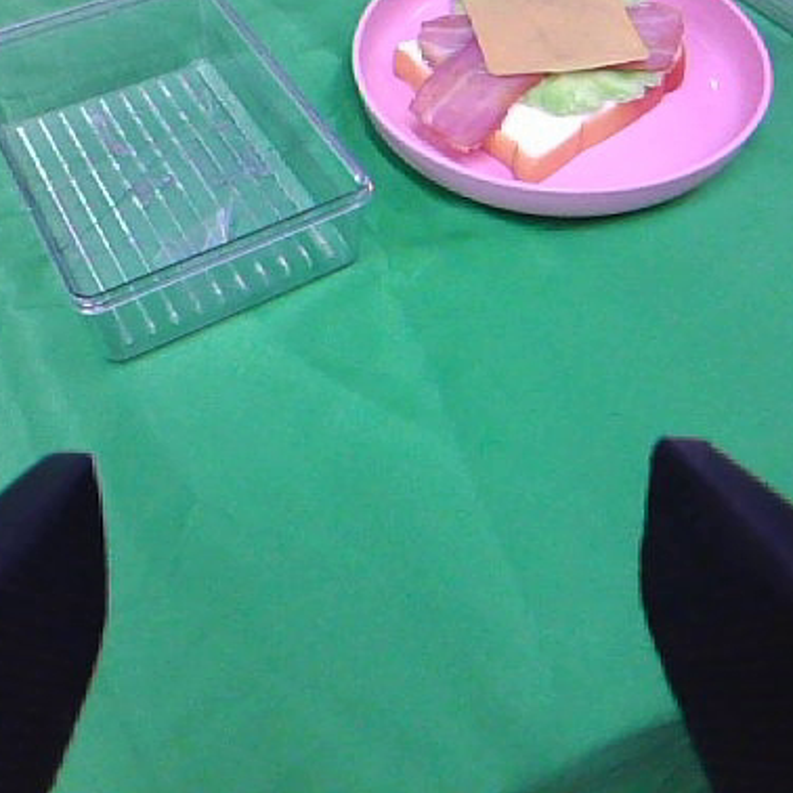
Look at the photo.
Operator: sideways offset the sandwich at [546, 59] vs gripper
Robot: I'd say 3.8in right.
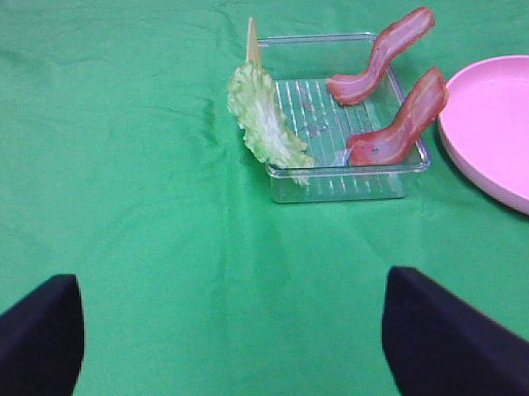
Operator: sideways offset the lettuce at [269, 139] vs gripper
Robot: I'd say 1.5in right.
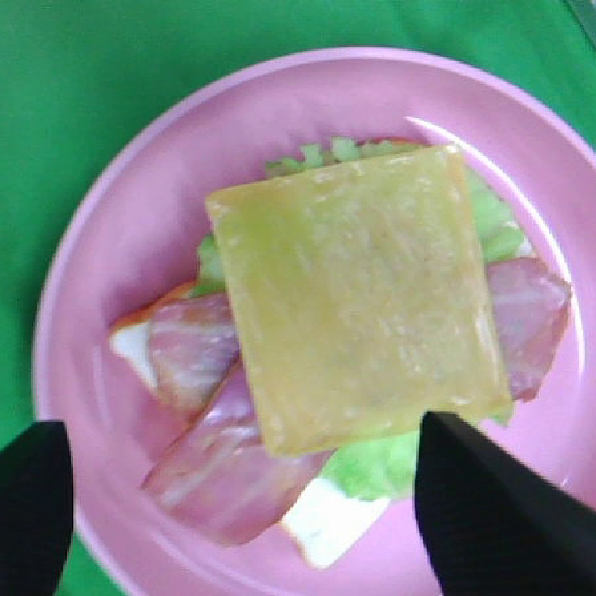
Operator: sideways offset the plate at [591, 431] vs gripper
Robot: I'd say 5.1in right.
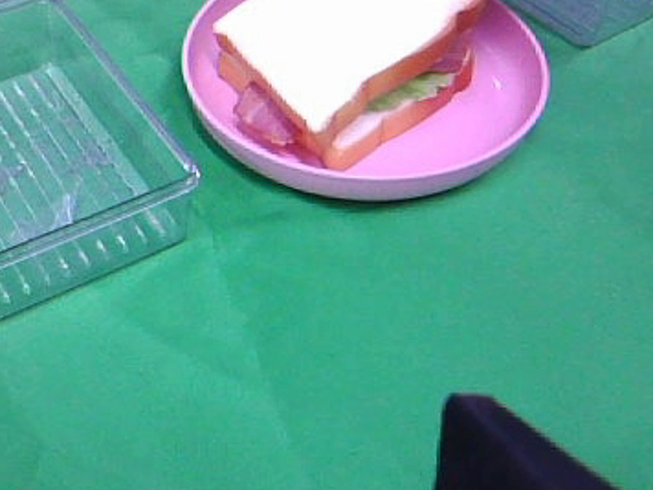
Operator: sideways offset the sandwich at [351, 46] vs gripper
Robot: I'd say 3.6in right.
